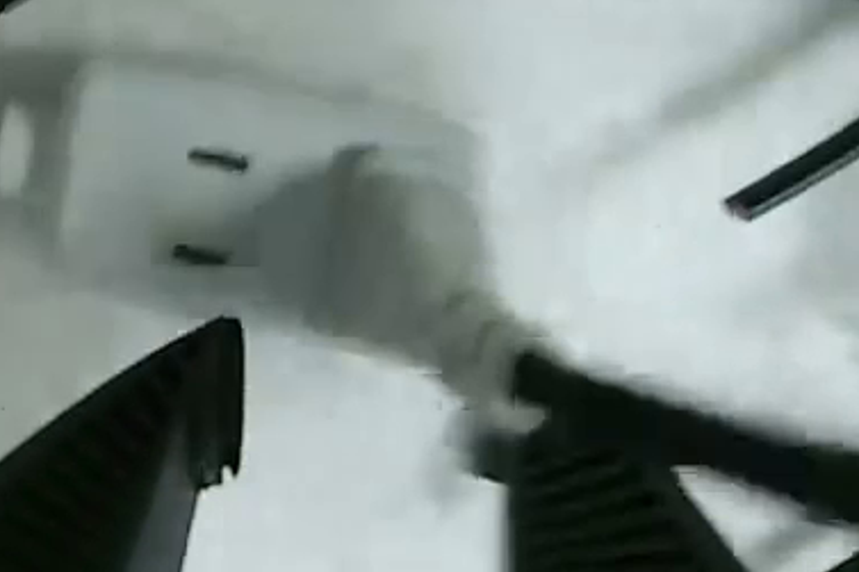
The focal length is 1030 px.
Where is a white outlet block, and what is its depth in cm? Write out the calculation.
Pixel: (176, 181)
Endpoints: (205, 305), (249, 79)
Size in the image = √((249 - 205)² + (305 - 79)²) = 230 px
Actual size ≈ 2.8 cm
Distance from the camera = focal length × actual size / size in the image = 1030 × 2.8 / 230 = 12.5 cm
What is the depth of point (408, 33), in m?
0.137
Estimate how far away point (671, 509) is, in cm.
9.6
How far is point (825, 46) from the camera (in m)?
0.143
